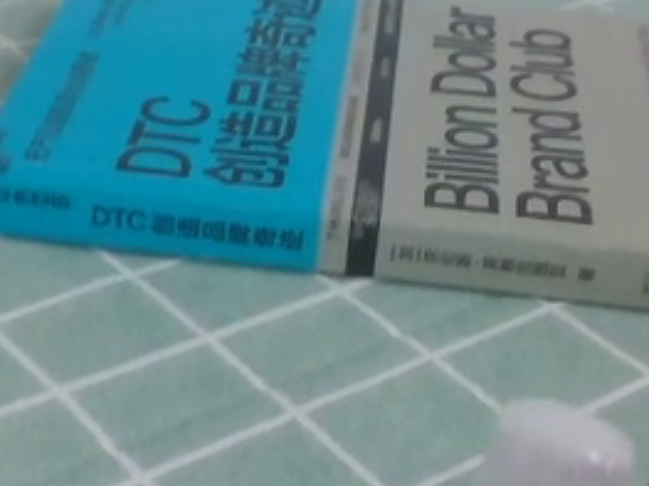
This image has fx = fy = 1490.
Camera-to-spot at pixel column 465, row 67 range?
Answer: 53.5 cm
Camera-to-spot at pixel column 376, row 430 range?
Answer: 38.6 cm
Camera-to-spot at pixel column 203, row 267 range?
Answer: 44.6 cm
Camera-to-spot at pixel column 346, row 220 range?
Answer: 43.9 cm
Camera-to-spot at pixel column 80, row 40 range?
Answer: 52.6 cm
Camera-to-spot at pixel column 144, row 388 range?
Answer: 39.1 cm
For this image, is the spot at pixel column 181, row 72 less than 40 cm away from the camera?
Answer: No
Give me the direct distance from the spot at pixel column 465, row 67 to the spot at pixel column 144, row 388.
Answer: 20.0 cm
